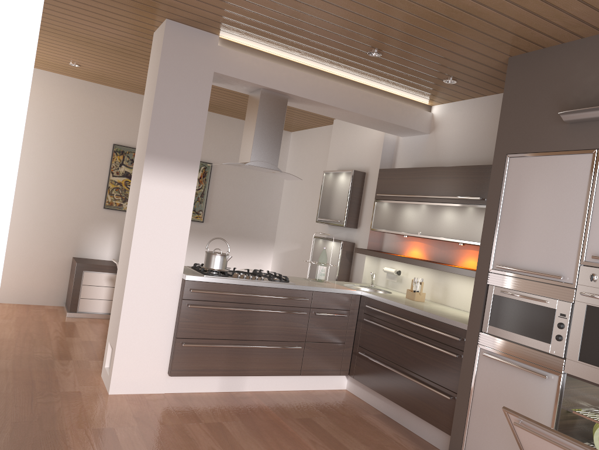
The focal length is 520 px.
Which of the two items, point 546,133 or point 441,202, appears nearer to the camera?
point 546,133

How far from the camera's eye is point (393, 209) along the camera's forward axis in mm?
4733

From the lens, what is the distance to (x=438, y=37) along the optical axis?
10.8 feet

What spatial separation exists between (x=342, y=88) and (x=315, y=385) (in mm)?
2557

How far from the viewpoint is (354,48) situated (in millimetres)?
3702

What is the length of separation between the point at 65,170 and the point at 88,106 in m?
0.81

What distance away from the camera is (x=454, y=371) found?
3.52 m

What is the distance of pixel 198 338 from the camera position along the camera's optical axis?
389 centimetres

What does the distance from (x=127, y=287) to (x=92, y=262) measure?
99.8 inches

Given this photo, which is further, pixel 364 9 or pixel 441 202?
pixel 441 202

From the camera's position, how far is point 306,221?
22.2 feet

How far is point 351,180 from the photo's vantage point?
539 centimetres

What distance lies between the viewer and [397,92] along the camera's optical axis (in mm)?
4639

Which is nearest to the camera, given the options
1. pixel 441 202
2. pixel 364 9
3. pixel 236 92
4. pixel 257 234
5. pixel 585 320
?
pixel 585 320

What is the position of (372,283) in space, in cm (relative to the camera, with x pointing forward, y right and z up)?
(509, 72, -57)

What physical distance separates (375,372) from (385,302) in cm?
58

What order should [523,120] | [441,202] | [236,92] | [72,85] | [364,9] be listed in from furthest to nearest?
[72,85]
[236,92]
[441,202]
[523,120]
[364,9]

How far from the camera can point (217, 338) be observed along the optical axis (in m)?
3.96

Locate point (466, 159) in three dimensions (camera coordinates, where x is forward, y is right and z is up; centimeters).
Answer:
(445, 143, 56)

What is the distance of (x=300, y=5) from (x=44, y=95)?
4092 millimetres

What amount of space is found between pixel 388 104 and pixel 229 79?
1.48 meters

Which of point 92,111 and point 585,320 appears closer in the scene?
point 585,320

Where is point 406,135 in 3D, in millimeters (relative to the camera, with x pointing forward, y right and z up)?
(5133, 1062, 883)
